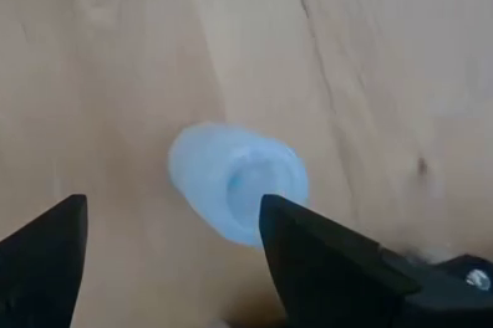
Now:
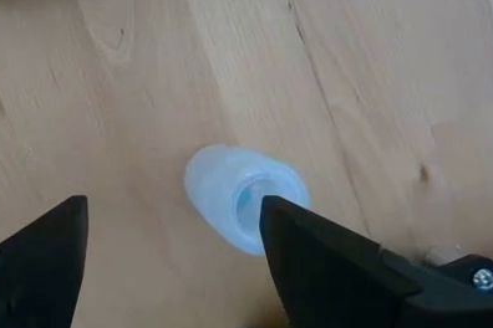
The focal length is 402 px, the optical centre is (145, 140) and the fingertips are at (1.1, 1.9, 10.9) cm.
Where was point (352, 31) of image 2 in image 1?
[361, 8]
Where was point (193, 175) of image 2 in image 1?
[179, 154]
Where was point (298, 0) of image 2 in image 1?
out of view
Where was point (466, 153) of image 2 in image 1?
[467, 147]
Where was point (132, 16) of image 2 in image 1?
out of view
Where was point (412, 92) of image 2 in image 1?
[417, 78]
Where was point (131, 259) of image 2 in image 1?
[105, 242]
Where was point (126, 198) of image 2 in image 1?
[103, 173]
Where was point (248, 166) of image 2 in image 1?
[242, 147]
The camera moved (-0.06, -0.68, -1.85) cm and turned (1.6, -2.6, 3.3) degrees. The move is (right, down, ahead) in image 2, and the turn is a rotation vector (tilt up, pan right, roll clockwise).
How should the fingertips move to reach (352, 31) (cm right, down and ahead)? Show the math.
In image 1: (361, 8)
Lens distortion: small
Corrected for the turn = (361, 8) rotated by (-1.6, 2.6, -3.3) degrees = (375, 4)
Parallax in y = 4 − 31 = -27 px
Pixels from centre = 4 − 140 = -136 px
Depth = (focal length × move down − pixels from centre × move ahead) ÷ parallax = (402 × (-0.68) − (-136) × (-1.85)) ÷ (-27) = (-273.36 − 251.6) ÷ (-27) = -524.96 ÷ (-27) = 19.4 cm
Right of the camera = (x − centre x) × depth ÷ focal length = (352 − 145) × 19.4 ÷ 402 = 10.0 cm
Down from the camera = (y − centre y) × depth ÷ focal length = (31 − 140) × 19.4 ÷ 402 = -5.3 cm
From the fingertips = (right, down, depth) − fingertips = (10.0, -5.3, 19.4) − (1.1, 1.9, 10.9) = (8.9, -7.2, 8.5) cm
If I closed now, would that point be between the fingertips? no
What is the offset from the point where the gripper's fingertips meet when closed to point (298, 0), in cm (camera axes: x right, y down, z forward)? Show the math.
In image 1: out of view, so can't triangulate
Estimated depth ≈ 18.5 cm
Right of the camera = (x − centre x) × depth ÷ focal length = (298 − 145) × 18.5 ÷ 402 = 7.0 cm
Down from the camera = (y − centre y) × depth ÷ focal length = (0 − 140) × 18.5 ÷ 402 = -6.4 cm
From the fingertips = (right, down, depth) − fingertips = (7.0, -6.4, 18.5) − (1.1, 1.9, 10.9) = (5.9, -8.3, 7.6) cm
If I closed now, would that point be between the fingertips? no
